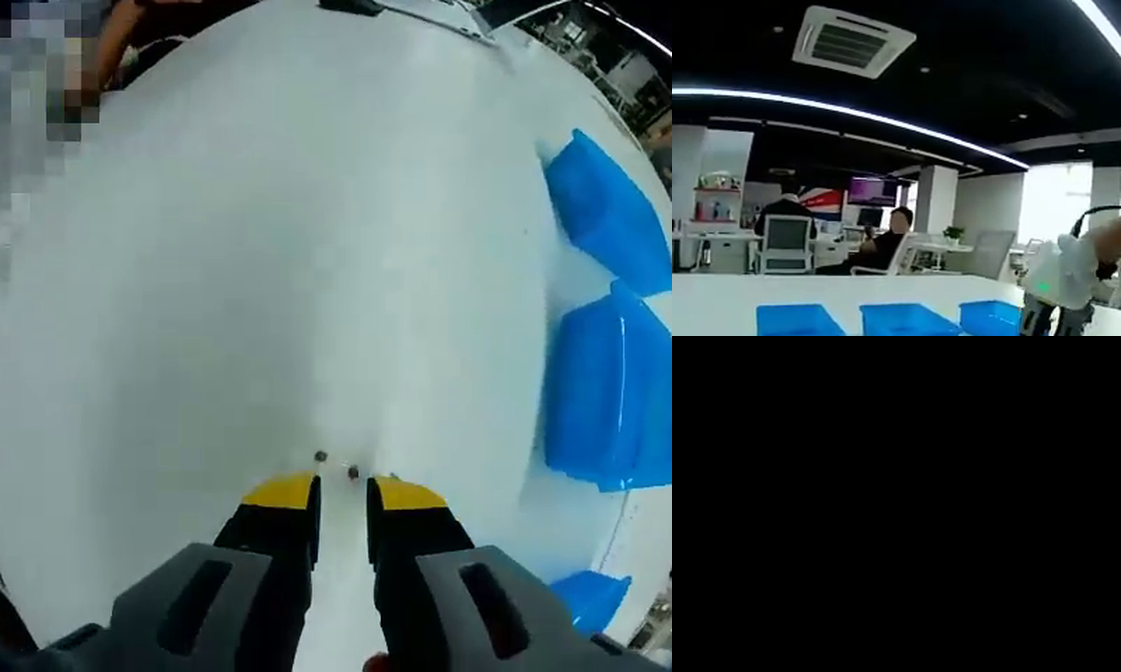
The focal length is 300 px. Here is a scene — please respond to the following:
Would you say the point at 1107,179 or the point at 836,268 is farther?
the point at 1107,179

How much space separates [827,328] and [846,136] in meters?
4.898

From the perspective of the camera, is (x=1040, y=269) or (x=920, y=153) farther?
(x=920, y=153)

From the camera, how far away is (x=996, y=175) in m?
5.217

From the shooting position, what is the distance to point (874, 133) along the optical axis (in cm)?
510.7

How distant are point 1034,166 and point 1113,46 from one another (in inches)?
128.70

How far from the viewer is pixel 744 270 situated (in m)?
2.682

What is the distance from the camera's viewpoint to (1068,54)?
2.316 m

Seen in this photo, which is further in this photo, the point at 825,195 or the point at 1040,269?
the point at 825,195

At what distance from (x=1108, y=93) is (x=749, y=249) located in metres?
4.140

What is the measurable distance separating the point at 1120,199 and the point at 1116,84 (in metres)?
1.923

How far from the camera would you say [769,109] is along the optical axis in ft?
14.487

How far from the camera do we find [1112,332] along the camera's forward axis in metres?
0.478

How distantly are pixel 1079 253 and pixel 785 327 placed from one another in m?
0.470

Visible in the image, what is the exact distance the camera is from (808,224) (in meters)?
2.584

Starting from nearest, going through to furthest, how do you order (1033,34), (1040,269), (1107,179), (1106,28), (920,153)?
(1040,269) → (1106,28) → (1033,34) → (1107,179) → (920,153)

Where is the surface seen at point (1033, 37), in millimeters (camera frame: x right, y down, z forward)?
(1054, -1229, 2260)

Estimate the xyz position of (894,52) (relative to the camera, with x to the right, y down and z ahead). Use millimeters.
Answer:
(-78, -1028, 2515)

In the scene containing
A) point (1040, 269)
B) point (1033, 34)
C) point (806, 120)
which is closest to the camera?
point (1040, 269)

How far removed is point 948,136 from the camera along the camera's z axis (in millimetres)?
4355

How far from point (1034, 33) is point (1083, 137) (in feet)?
7.414

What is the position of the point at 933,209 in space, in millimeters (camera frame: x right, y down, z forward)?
(660, 735, 5219)

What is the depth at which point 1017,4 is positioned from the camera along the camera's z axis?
195.3cm
